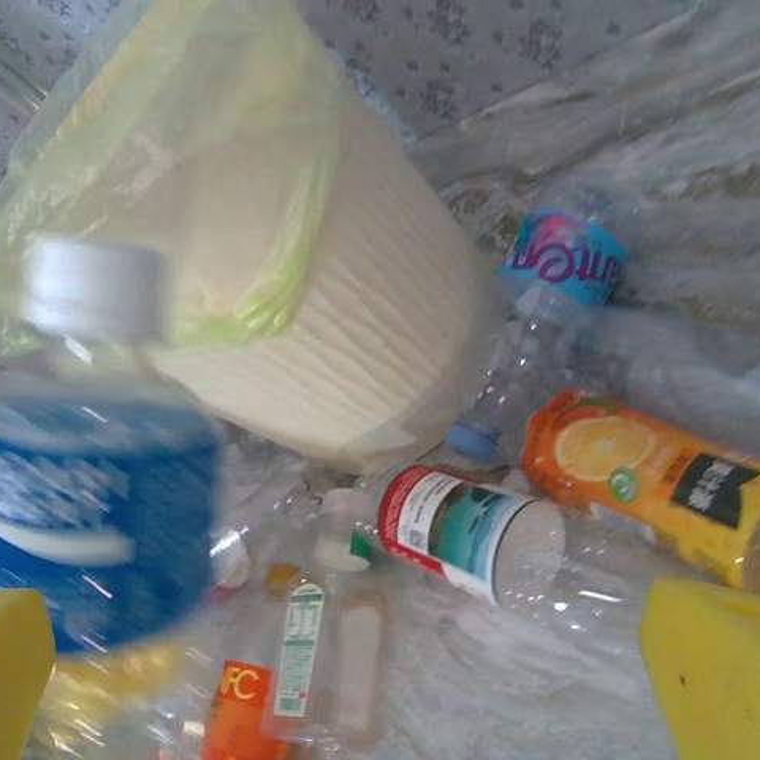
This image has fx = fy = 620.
- the red-and-teal bottle located at <472, 531> horizontal side vs hand: Right
- depth to the orange-label bottle located at <662, 483>: 27.8 centimetres
- forward distance from the jaw tips along the approach axis to the red-and-teal bottle located at <472, 531>: 19.4 centimetres
- the cream bin located at <306, 301> distance along gripper axis: 25.4 centimetres
- the held bottle located at <84, 507> horizontal side vs hand: Left
- side shift to align with the orange-label bottle located at <662, 483>: 14.6 centimetres to the right
- left or right from the jaws to the cream bin located at <306, 301>: Left
